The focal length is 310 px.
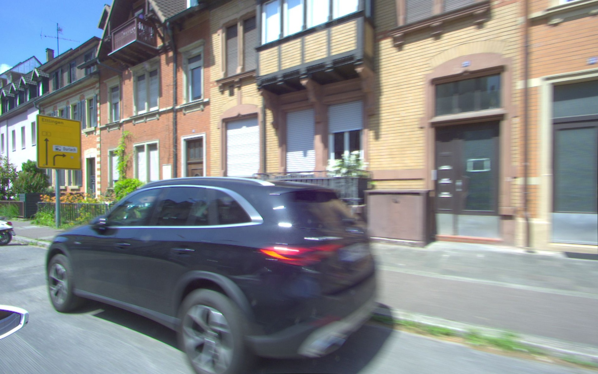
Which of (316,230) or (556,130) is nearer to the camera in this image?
(316,230)

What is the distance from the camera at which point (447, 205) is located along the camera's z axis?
7448 millimetres

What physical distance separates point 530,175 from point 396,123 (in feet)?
10.2

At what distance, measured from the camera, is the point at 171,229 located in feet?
9.46

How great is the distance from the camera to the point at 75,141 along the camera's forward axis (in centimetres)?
1303

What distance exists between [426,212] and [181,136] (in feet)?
34.1

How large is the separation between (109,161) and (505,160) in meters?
17.9

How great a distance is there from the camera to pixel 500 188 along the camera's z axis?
6.82 metres

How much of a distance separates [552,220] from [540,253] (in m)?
0.74

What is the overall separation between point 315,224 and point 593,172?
21.6 feet

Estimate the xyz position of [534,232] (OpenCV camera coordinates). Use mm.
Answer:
(4809, 785, 6261)

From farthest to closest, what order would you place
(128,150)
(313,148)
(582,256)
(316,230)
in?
1. (128,150)
2. (313,148)
3. (582,256)
4. (316,230)

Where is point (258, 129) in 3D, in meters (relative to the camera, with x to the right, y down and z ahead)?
(-1.43, -2.16, 10.80)

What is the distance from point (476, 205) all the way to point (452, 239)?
937 millimetres

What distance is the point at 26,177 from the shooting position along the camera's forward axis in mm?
17157

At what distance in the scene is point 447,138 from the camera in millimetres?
7430

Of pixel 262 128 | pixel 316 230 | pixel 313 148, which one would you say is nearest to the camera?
pixel 316 230

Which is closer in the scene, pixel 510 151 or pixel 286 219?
pixel 286 219

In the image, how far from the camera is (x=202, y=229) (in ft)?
8.94

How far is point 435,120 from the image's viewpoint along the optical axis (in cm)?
741

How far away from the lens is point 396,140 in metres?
7.93

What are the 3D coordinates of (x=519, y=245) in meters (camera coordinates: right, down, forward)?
(4.64, 1.06, 6.44)

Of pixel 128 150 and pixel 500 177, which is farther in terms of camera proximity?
pixel 128 150
